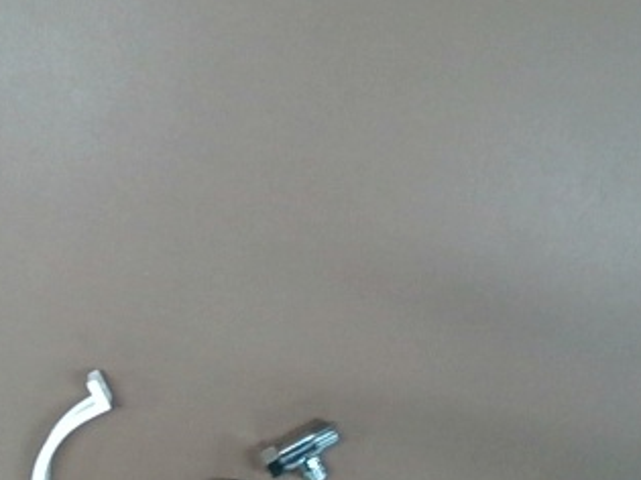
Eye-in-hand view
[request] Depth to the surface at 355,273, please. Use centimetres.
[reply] Roughly 59.8 cm from the viewpoint.
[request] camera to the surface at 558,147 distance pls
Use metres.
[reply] It's 0.608 m away.
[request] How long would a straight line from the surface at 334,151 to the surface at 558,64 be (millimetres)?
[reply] Approximately 171 mm.
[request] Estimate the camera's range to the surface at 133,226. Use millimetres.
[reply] The camera is 573 mm from the surface at 133,226.
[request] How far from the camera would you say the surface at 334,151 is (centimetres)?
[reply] 58.7 cm from the camera.
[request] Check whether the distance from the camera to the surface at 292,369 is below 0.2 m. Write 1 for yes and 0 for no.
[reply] 0
